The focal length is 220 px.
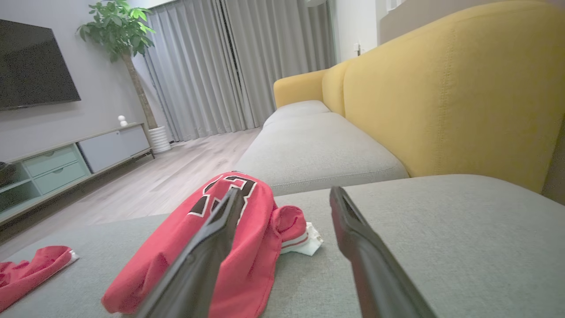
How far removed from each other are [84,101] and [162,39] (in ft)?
5.246

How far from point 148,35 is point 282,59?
6.613 feet

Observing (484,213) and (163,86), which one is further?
(163,86)

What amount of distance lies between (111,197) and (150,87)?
8.038 ft

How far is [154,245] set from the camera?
0.245m

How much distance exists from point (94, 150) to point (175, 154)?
0.913m

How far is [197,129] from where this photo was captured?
3761 millimetres

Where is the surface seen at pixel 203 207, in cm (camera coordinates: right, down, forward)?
(-9.0, 3.5, 24.6)

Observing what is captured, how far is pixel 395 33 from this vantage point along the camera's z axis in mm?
1262

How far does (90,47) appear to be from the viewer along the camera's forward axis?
2455 millimetres

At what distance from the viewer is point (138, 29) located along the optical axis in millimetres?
2649

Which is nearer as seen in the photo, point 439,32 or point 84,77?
point 439,32

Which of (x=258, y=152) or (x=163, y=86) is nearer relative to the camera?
(x=258, y=152)

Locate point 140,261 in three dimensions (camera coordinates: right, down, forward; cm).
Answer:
(-15.3, 9.1, 23.1)

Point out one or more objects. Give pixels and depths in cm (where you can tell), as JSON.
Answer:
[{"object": "dark flat television", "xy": [31, 66]}, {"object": "tall potted plant", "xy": [119, 31], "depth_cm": 251.5}, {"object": "low cabinet", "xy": [66, 164], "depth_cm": 179.4}]

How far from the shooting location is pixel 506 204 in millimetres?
305

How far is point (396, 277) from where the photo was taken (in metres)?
0.066

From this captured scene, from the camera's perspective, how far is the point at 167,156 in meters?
2.892
